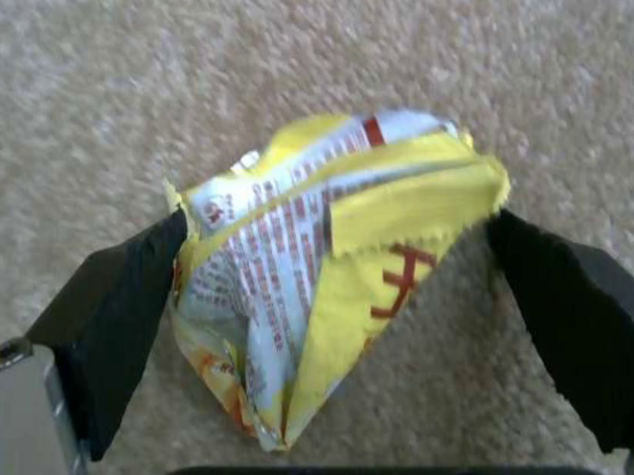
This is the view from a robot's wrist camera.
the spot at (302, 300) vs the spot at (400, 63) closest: the spot at (302, 300)
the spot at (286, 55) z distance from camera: 5.5 inches
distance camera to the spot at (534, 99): 5.3 inches
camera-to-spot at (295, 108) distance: 5.4 inches
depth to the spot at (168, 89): 5.6 inches
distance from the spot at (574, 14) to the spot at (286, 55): 4.2 inches
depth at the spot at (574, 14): 5.4 inches
